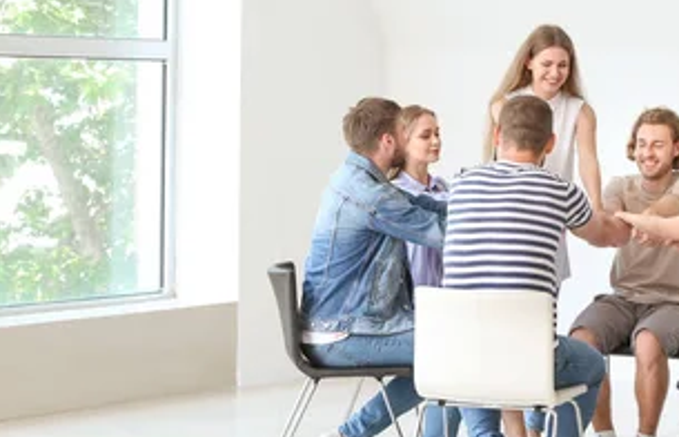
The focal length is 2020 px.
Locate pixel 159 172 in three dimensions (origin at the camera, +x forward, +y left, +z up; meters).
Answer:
(8.66, 0.77, 0.20)

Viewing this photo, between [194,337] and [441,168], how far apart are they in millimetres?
1700

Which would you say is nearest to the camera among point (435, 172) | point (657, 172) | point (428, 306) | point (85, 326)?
point (428, 306)

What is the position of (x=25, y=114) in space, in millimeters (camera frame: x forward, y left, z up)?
(8049, 1253, 413)

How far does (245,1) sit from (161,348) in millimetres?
1492

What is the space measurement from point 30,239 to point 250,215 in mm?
957

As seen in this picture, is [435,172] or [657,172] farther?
[435,172]

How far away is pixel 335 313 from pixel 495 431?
0.58 m

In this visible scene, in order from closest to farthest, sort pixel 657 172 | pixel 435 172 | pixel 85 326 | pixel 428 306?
pixel 428 306, pixel 657 172, pixel 85 326, pixel 435 172

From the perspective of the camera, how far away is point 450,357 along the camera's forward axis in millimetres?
5432

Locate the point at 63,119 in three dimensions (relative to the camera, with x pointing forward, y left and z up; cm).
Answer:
(821, 112, 40)

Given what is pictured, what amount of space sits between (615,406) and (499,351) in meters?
3.02

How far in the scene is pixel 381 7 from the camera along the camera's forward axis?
9.13 metres

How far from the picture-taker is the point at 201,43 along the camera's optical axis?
28.1 ft

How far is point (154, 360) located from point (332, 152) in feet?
4.36

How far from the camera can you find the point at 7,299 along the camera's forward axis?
315 inches

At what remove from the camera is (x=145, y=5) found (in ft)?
28.0

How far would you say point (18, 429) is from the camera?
7281 mm

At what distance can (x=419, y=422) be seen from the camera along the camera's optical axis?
5.77m

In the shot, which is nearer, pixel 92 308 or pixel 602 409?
pixel 602 409

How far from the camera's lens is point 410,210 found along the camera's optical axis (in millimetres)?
5816

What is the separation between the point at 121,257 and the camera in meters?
8.52

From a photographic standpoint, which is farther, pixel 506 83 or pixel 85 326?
pixel 85 326
